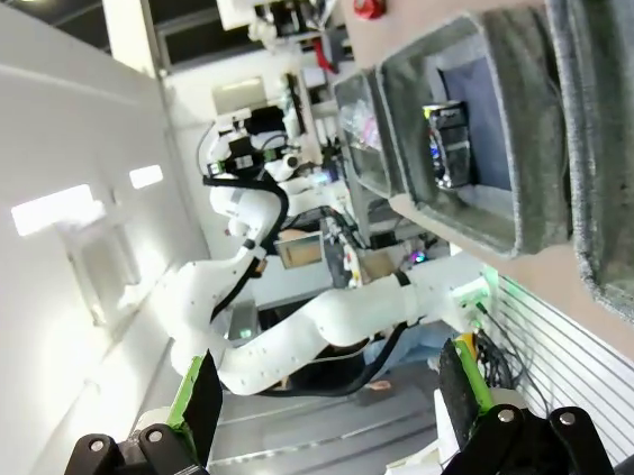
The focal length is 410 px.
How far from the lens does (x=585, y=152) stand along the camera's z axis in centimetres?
21.5

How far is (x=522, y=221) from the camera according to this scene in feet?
1.012

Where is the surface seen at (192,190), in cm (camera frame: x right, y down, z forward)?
(-198.6, -76.3, 635.9)

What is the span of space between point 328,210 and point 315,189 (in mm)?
354

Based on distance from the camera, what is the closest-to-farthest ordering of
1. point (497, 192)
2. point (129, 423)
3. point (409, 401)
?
point (497, 192) < point (129, 423) < point (409, 401)

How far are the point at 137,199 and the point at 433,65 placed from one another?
180.44 inches

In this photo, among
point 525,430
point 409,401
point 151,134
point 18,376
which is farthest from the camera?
point 151,134

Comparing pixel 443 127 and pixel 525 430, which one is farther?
pixel 443 127

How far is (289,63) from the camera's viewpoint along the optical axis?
19.930ft

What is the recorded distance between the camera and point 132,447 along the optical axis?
3.68 inches

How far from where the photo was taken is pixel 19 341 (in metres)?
1.840

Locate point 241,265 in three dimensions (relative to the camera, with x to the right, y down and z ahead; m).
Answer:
(-0.156, 0.058, 0.837)

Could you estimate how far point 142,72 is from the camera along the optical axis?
5.735 m

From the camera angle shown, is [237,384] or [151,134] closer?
[237,384]

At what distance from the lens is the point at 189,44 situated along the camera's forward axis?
594.4 centimetres

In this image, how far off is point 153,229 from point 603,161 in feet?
16.662

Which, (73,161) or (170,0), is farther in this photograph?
(170,0)

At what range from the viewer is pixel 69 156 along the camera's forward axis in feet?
9.959

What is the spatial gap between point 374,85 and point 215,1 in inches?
258.82

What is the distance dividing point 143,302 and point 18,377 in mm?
2074

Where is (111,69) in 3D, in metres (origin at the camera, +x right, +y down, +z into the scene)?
(-2.601, -2.165, 4.480)

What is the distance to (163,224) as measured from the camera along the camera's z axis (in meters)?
5.194

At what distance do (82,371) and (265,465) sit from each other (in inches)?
83.58
